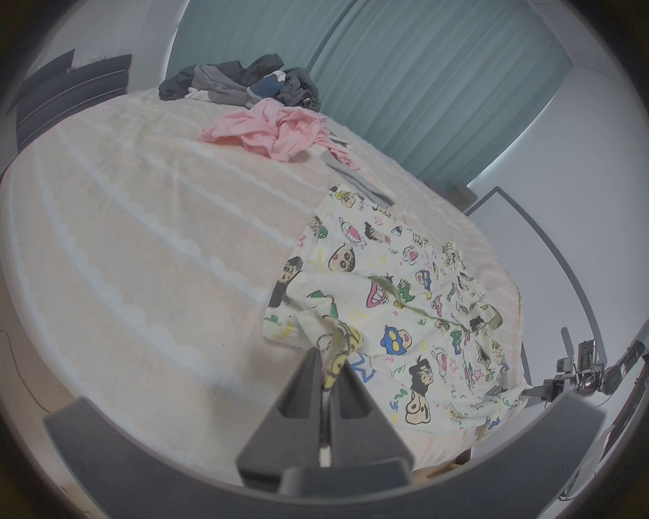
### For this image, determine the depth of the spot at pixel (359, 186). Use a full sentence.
The camera sees the spot at pixel (359, 186) at a depth of 42.0 centimeters.

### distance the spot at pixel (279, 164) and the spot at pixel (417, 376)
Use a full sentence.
The real-world distance between the spot at pixel (279, 164) and the spot at pixel (417, 376) is approximately 40.5 centimeters.

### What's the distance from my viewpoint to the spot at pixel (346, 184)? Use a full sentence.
The spot at pixel (346, 184) appears at a camera distance of 39.7 centimeters.

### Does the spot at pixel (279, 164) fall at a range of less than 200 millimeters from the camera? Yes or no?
No

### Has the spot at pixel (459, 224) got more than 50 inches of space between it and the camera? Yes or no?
No

